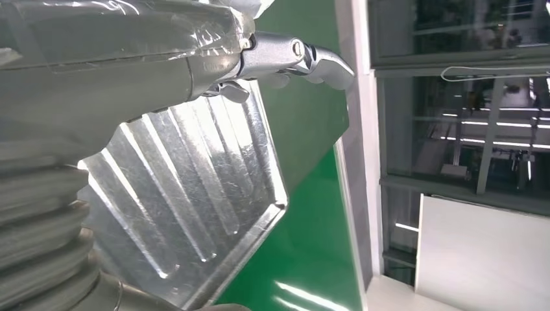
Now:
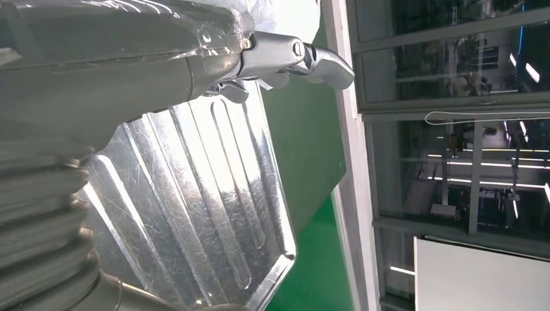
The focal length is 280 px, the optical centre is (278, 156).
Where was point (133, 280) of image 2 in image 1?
[112, 220]
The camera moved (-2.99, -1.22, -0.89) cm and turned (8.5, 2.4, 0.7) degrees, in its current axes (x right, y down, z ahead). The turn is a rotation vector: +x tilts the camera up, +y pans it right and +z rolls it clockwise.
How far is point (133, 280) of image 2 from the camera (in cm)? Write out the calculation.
Same point in image 1: (112, 220)
Lens distortion: small
Without the rotation = (112, 220) rotated by (-8.5, -2.4, -0.7) degrees = (88, 270)
Parallax in x = 88 − 133 = -45 px
Pixels from centre = 88 − 278 = -190 px
Depth = (focal length × move right − pixels from centre × move ahead) ÷ parallax = (280 × (-2.99) − (-190) × (-0.89)) ÷ (-45) = (-837.2 − 169.1) ÷ (-45) = -1006.3 ÷ (-45) = 22.4 cm
